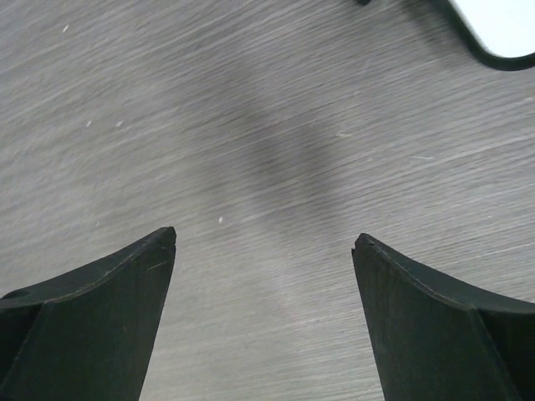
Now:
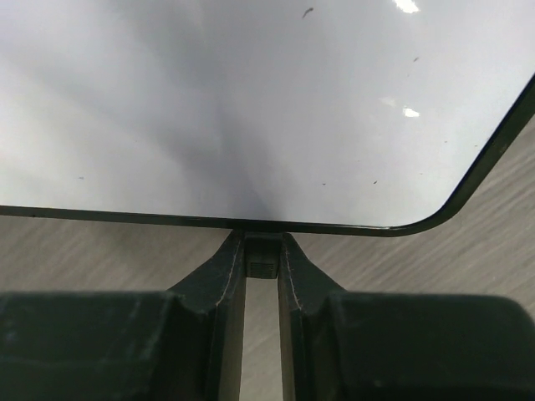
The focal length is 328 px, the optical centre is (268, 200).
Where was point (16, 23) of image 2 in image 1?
out of view
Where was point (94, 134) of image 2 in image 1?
out of view
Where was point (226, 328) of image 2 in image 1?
on the gripper
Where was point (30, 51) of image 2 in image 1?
out of view
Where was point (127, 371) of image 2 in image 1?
on the gripper
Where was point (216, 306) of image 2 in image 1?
on the gripper
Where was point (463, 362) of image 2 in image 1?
on the gripper
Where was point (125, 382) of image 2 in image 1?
on the gripper
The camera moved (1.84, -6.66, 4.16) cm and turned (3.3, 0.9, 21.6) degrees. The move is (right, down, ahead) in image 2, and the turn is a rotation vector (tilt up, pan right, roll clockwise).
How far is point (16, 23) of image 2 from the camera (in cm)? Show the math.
Same point in image 1: out of view, so can't triangulate
Depth ~ 8.2 cm
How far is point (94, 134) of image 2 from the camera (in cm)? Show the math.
Same point in image 1: out of view, so can't triangulate
Depth ~ 11.1 cm
